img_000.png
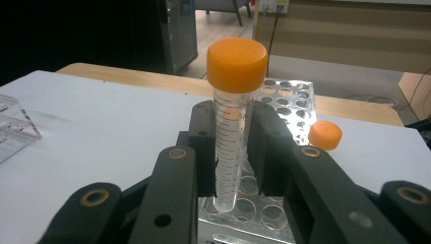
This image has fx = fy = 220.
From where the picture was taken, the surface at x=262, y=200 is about 0.175 m away.
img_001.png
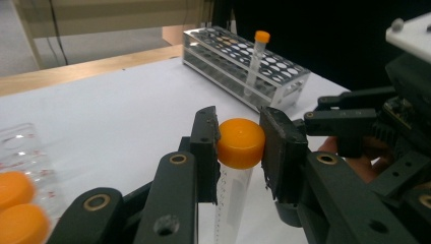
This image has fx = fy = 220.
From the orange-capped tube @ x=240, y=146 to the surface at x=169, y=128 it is 0.253 m.
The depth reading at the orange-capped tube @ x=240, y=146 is 0.095 m.
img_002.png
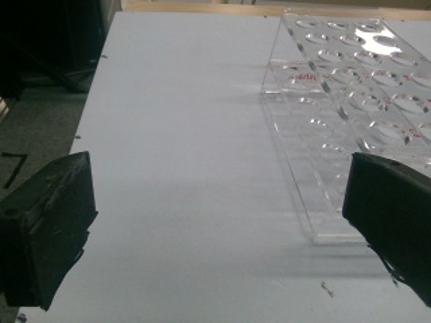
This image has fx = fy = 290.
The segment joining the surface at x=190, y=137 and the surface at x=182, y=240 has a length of 0.087 m.
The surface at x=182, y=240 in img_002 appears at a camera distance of 0.166 m.
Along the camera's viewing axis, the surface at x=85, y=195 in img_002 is 0.084 m out.
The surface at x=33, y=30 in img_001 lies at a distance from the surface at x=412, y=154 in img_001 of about 1.635 m.
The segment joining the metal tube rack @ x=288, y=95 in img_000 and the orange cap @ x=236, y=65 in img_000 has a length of 0.256 m.
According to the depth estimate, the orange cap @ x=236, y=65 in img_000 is 0.060 m from the camera.
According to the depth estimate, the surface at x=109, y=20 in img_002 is 1.427 m from the camera.
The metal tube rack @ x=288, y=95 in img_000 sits 0.298 m from the camera.
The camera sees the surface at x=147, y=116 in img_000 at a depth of 0.389 m.
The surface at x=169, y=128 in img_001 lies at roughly 0.335 m from the camera.
